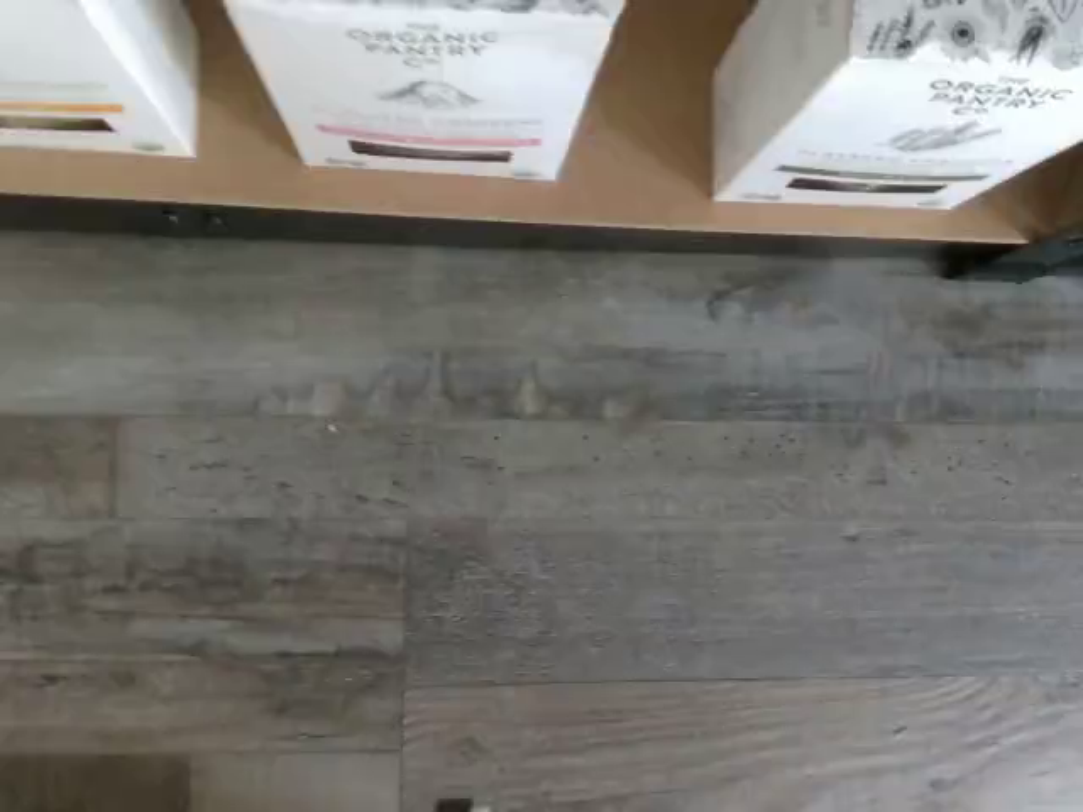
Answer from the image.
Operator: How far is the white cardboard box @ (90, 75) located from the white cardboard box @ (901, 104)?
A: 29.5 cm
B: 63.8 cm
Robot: A
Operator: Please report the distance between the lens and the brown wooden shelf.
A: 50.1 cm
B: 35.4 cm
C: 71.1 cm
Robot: A
